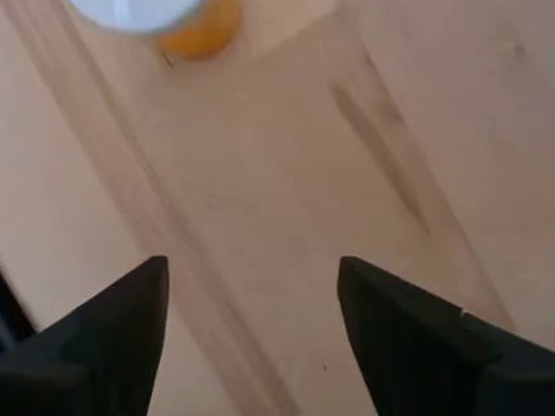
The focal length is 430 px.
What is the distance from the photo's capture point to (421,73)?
163 mm

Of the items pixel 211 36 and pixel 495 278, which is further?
pixel 495 278

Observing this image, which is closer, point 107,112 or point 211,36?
point 211,36

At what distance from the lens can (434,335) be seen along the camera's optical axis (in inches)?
2.85

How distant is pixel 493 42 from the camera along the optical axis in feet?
0.53

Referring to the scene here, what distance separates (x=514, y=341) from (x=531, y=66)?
0.13 meters

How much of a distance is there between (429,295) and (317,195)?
0.09 metres

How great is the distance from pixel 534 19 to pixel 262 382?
172 millimetres

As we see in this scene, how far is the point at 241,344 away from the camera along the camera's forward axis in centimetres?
18.2

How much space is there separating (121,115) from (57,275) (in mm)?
78

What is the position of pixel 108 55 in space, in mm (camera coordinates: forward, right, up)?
(164, -69, 62)

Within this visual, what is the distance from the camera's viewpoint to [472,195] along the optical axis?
17.0 cm

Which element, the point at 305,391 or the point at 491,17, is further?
the point at 305,391

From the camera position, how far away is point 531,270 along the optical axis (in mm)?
175

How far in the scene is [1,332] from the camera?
180 millimetres

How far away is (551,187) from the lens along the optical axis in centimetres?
16.9

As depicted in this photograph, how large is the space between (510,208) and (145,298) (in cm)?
14.6

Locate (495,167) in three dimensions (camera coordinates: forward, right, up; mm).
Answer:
(169, 79, 15)

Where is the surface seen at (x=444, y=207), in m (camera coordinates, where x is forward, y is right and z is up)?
(0.171, 0.062, 0.000)

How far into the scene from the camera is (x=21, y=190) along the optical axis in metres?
0.17
